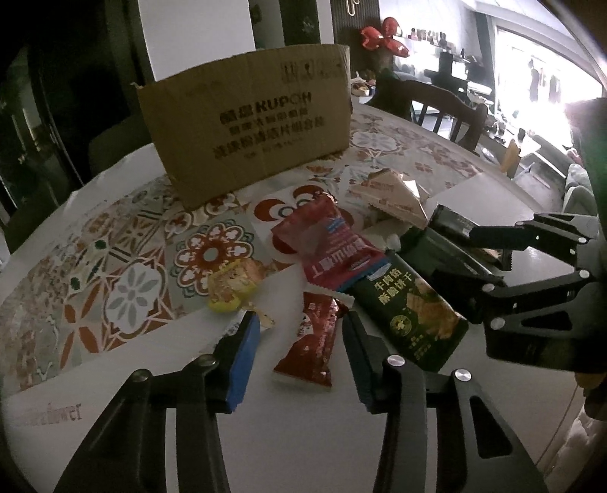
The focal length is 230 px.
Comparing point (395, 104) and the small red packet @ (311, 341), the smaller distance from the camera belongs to the small red packet @ (311, 341).
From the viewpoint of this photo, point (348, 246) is sixteen centimetres away.
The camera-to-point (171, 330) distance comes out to fifteen centimetres.
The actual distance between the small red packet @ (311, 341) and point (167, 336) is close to eleven centimetres.
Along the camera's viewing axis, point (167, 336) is fifteen centimetres out.
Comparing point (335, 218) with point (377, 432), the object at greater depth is point (335, 218).
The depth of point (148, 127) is fifteen centimetres.
